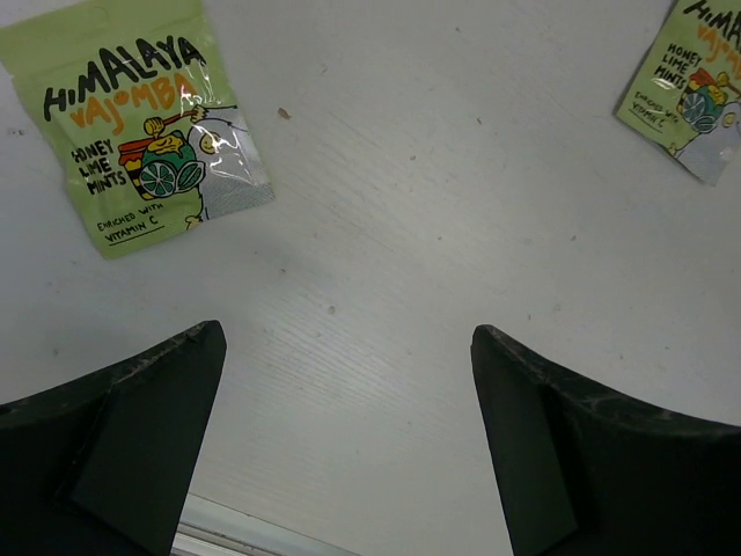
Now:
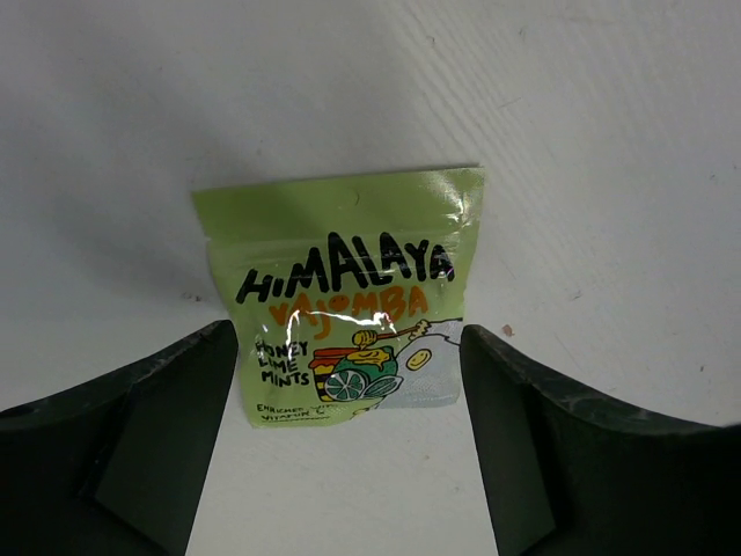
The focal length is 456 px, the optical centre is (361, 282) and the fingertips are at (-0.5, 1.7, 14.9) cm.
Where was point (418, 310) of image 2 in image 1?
[188, 93]
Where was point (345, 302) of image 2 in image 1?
[126, 96]
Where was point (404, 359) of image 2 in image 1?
[196, 142]
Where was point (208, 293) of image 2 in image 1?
[27, 125]
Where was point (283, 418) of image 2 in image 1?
[125, 236]
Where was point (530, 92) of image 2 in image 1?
out of view
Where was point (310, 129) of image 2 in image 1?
out of view
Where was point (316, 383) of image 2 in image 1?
[132, 181]
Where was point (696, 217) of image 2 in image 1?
out of view
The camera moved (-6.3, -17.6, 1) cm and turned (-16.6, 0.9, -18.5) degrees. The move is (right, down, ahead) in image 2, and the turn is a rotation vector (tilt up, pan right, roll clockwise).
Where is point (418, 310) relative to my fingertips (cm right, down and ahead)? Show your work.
In image 1: (188, 93)
Lens distortion: small
Corrected for the turn = (188, 93) rotated by (16.6, -0.9, 18.5) degrees = (251, -150)
Disparity in y = -150 - 310 = -460 px
Pixels from centre = -150 - 282 = -432 px
Depth = (focal length * move down - pixels from centre * move ahead) / disparity = (456 * (-17.6) - (-432) * 1) / (-460) = (-8025.6 - (-432)) / (-460) = -7593.6 / (-460) = 16.5 cm
Right of the camera = (x - centre x) * depth / focal length = (418 - 361) * 16.5 / 456 = 2.1 cm
Down from the camera = (y - centre y) * depth / focal length = (310 - 282) * 16.5 / 456 = 1.0 cm
From the fingertips = (right, down, depth) - fingertips = (2.1, 1.0, 16.5) - (-0.5, 1.7, 14.9) = (2.6, -0.7, 1.6) cm
Between the fingers? no
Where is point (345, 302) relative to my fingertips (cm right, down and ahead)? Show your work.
In image 1: (126, 96)
Lens distortion: small
Corrected for the turn = (126, 96) rotated by (16.6, -0.9, 18.5) degrees = (176, -174)
Disparity in y = -174 - 302 = -476 px
Pixels from centre = -174 - 282 = -456 px
Depth = (focal length * move down - pixels from centre * move ahead) / disparity = (456 * (-17.6) - (-456) * 1) / (-476) = (-8025.6 - (-456)) / (-476) = -7569.6 / (-476) = 15.9 cm
Right of the camera = (x - centre x) * depth / focal length = (345 - 361) * 15.9 / 456 = -0.6 cm
Down from the camera = (y - centre y) * depth / focal length = (302 - 282) * 15.9 / 456 = 0.7 cm
From the fingertips = (right, down, depth) - fingertips = (-0.6, 0.7, 15.9) - (-0.5, 1.7, 14.9) = (-0.1, -1.0, 1.0) cm
Between the fingers? maybe
